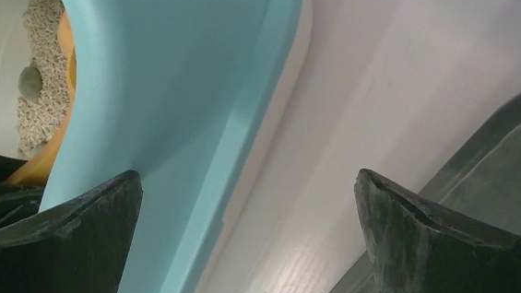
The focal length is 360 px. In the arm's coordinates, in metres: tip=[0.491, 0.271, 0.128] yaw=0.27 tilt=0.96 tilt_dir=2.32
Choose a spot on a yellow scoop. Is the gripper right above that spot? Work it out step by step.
Yellow scoop: pixel (33, 173)
Where the gripper would land: (335, 148)
Gap right in the image ≈ -0.180 m
Gap up in the image ≈ -0.019 m
Image right, in the arm's axes = (cos(yaw), sin(yaw)) = (cos(0.27), sin(0.27)) = (0.964, 0.267)
Image up, in the arm's axes = (-sin(yaw), cos(yaw)) = (-0.267, 0.964)
Move = gap right × image right + gap up × image up = -0.180 × (0.964, 0.267) + (-0.019) × (-0.267, 0.964) = (-0.168, -0.066) m
Target = tip + move = (0.491, 0.271) + (-0.168, -0.066) = (0.323, 0.205) m
Length of the move = √((-0.168)² + (-0.066)²) = 0.180 m
Lined up (within 0.02 m)? 0.180 ≥ 0.02, so no
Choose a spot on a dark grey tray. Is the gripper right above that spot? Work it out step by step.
Dark grey tray: pixel (491, 181)
Where the gripper would land: (335, 148)
Gap right in the image ≈ 0.089 m
Gap up in the image ≈ -0.011 m
Image right, in the arm's axes = (cos(yaw), sin(yaw)) = (cos(0.27), sin(0.27)) = (0.964, 0.267)
Image up, in the arm's axes = (-sin(yaw), cos(yaw)) = (-0.267, 0.964)
Move = gap right × image right + gap up × image up = 0.089 × (0.964, 0.267) + (-0.011) × (-0.267, 0.964) = (0.089, 0.013) m
Target = tip + move = (0.491, 0.271) + (0.089, 0.013) = (0.580, 0.284) m
Length of the move = √(0.089² + 0.013²) = 0.090 m
Lined up (within 0.02 m)? 0.090 ≥ 0.02, so no
